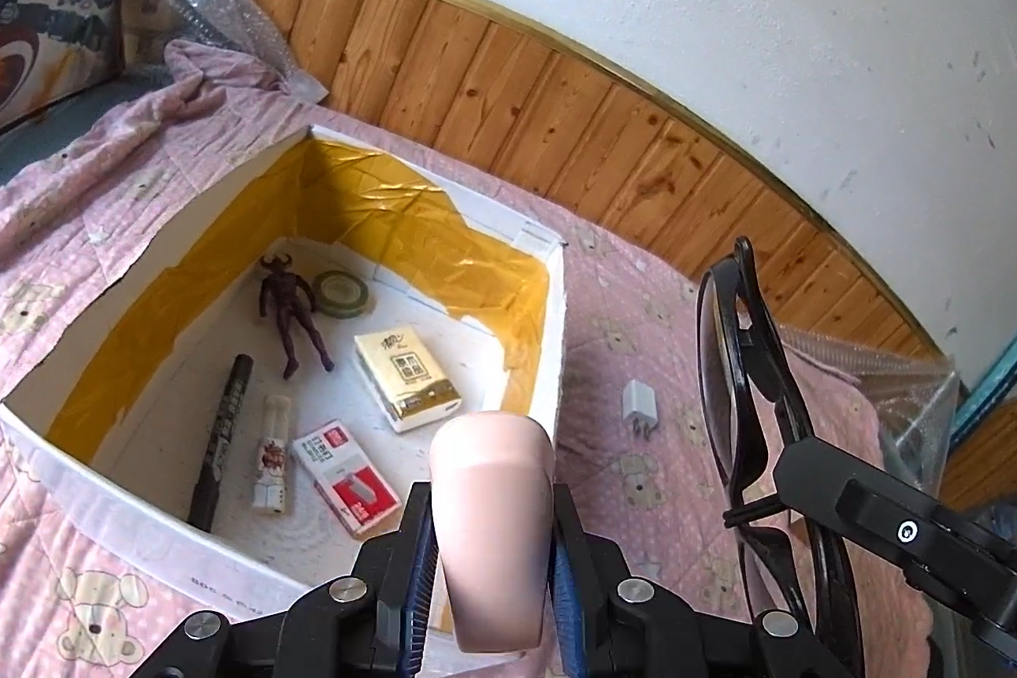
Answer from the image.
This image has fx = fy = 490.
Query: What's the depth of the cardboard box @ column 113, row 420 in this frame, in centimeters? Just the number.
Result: 21.6
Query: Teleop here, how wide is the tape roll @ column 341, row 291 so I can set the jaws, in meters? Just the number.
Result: 0.045
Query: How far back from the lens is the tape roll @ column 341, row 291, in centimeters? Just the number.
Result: 39.0
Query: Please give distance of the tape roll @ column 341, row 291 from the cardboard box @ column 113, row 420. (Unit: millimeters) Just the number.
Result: 217
